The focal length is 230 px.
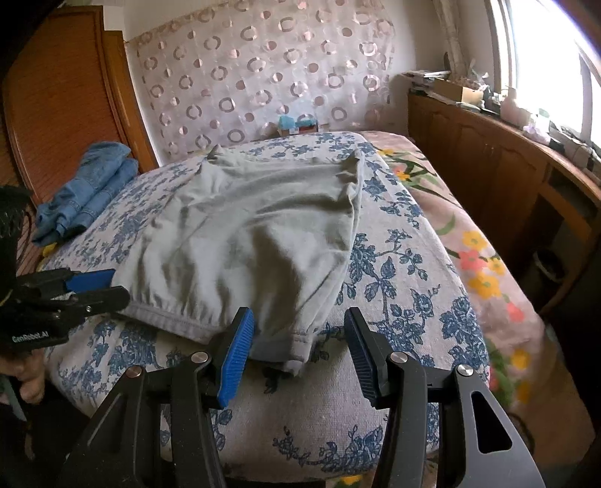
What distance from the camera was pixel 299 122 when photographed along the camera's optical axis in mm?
1659

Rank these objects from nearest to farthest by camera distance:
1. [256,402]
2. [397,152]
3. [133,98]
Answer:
1. [256,402]
2. [397,152]
3. [133,98]

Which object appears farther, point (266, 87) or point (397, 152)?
point (266, 87)

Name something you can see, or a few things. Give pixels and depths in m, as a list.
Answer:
- patterned curtain (263, 75): 1.443 m
- wooden cabinet (488, 173): 0.900 m
- floral sheet (470, 244): 0.493 m

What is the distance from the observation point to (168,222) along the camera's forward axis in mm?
220

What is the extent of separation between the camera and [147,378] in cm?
6.4

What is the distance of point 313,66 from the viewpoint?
1386 millimetres

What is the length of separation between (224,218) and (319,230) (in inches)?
3.79

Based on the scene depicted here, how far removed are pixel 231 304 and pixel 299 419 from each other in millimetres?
86

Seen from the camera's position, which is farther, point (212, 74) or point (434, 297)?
point (212, 74)

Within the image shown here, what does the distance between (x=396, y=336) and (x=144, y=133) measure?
2.48 m

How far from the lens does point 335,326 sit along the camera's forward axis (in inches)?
5.95

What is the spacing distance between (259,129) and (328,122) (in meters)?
0.58

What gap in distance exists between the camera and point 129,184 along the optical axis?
1.323 feet

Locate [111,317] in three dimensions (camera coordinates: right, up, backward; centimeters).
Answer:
(-18.0, -5.7, -17.0)

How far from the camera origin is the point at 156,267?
0.17 meters

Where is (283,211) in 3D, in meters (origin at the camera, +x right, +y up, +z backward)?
(-0.014, 0.044, -0.221)

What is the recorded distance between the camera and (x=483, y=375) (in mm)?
109
